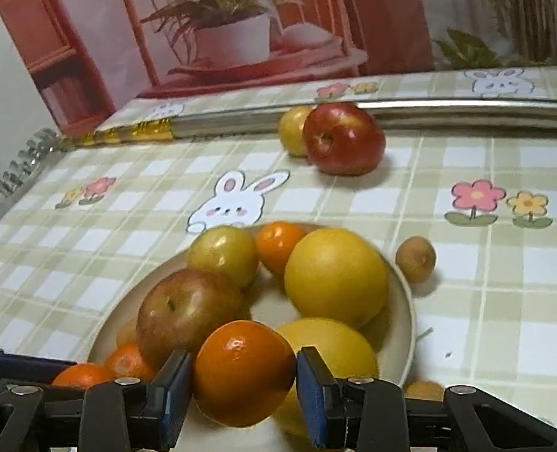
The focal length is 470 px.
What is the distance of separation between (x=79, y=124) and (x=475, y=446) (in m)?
1.152

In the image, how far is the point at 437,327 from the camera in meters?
0.264

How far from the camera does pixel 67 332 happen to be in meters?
0.359

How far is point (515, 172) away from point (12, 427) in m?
0.380

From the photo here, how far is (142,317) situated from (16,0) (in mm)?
977

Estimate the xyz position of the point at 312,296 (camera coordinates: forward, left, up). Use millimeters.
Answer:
(251, -18, -37)

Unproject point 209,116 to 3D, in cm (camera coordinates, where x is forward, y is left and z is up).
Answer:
(55.5, 8.2, 13.3)

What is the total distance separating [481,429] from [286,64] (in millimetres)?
824

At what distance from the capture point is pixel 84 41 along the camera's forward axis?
35.44 inches

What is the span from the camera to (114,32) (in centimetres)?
87.1

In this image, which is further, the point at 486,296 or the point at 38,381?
the point at 486,296

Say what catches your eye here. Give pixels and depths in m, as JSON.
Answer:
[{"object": "small brown fruit", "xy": [416, 257], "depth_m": 0.281}]

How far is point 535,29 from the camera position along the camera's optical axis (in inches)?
25.32

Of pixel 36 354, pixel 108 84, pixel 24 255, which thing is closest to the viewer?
pixel 36 354

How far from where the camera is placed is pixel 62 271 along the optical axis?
43.7 cm

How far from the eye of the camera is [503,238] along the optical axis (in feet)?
0.993

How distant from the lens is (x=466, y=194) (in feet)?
1.140

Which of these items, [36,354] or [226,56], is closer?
[36,354]
